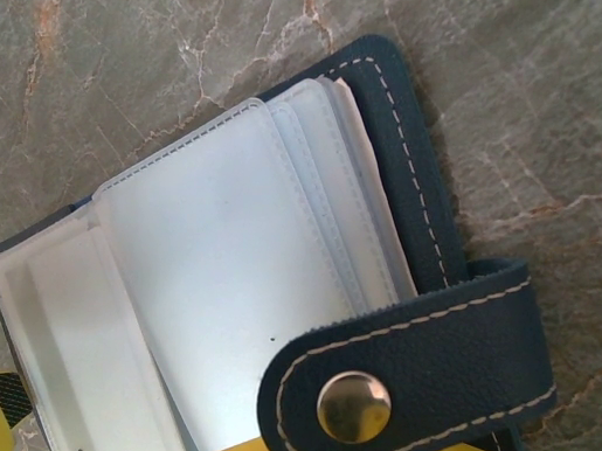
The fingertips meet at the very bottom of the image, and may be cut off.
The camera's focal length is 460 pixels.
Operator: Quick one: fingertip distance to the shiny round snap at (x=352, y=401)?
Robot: Measured at the fingertips, my distance to the shiny round snap at (x=352, y=401) is 40 millimeters.
